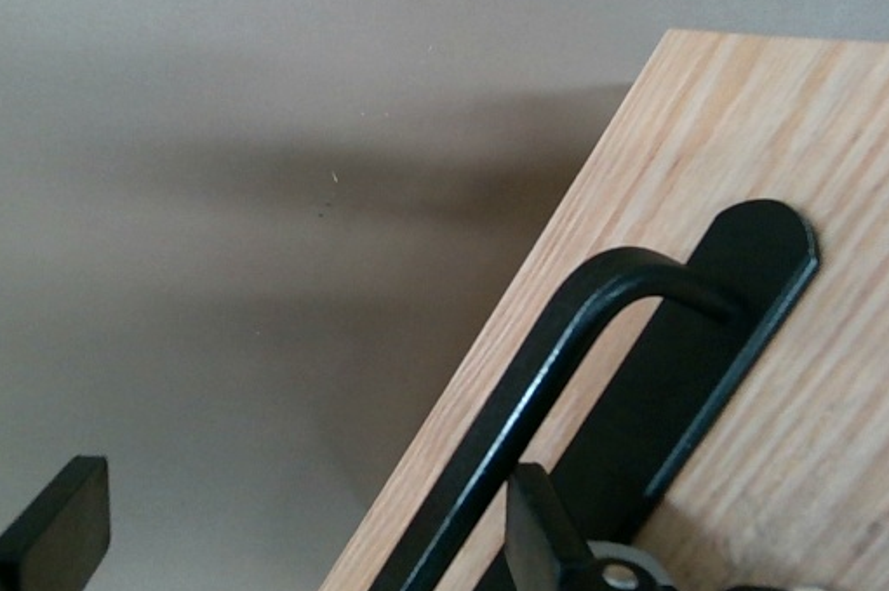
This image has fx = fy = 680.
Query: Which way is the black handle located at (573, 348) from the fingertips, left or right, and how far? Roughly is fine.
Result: 6 cm to the right.
